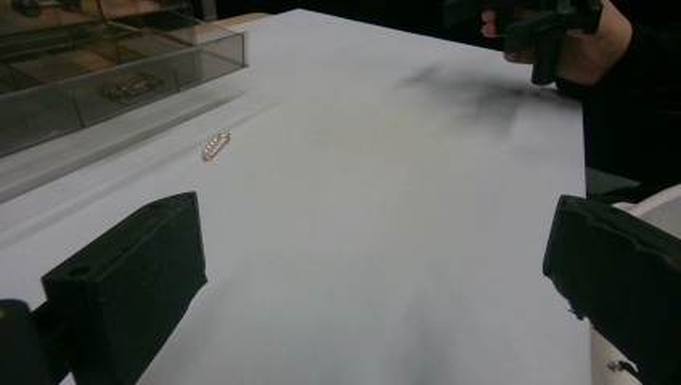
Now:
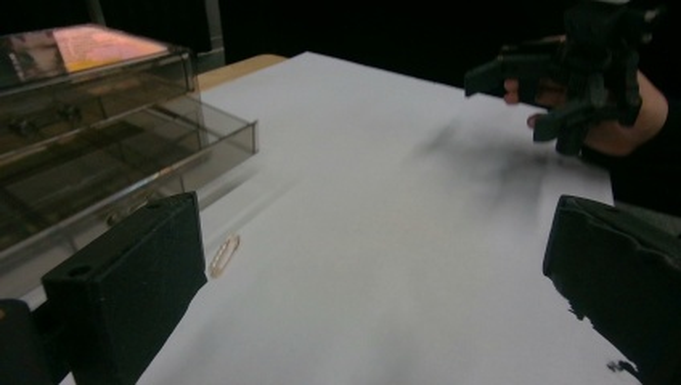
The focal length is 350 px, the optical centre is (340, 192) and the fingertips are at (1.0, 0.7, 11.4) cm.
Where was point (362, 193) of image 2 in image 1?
[346, 110]
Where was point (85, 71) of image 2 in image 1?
out of view
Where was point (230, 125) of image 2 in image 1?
[219, 33]
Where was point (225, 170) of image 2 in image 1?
[216, 76]
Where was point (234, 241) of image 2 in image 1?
[224, 138]
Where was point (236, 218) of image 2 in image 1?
[227, 123]
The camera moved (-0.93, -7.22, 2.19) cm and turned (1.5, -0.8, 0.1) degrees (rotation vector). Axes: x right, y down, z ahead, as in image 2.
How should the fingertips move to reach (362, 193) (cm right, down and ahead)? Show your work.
Match in image 1: (346, 110)
Lens distortion: small
With the camera's turn undone = (346, 110) rotated by (-1.5, 0.8, -0.1) degrees = (351, 120)
Disparity in y = 120 - 193 = -73 px
Pixels from centre = 120 - 192 = -72 px
Depth = (focal length * move down - pixels from centre * move ahead) / disparity = (350 * (-7.22) - (-72) * 2.19) / (-73) = (-2527 - (-157.68)) / (-73) = -2369.32 / (-73) = 32.5 cm
Right of the camera = (x - centre x) * depth / focal length = (362 - 340) * 32.5 / 350 = 2.0 cm
Down from the camera = (y - centre y) * depth / focal length = (193 - 192) * 32.5 / 350 = 0.1 cm
Offset = (right, down, depth) - fingertips = (2.0, 0.1, 32.5) - (1.0, 0.7, 11.4) = (1.0, -0.6, 21.1) cm
Would the fingertips close on that exact spot? no
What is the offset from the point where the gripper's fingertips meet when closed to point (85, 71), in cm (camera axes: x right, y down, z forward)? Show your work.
Match in image 1: out of view, so can't triangulate
Depth by eye ~ 22.4 cm
Right of the camera ~ -16.5 cm
Down from the camera ~ -7.9 cm
Offset = (right, down, depth) - fingertips = (-16.5, -7.9, 22.4) - (1.0, 0.7, 11.4) = (-17.5, -8.6, 11.0) cm
Would the fingertips close on that exact spot? no
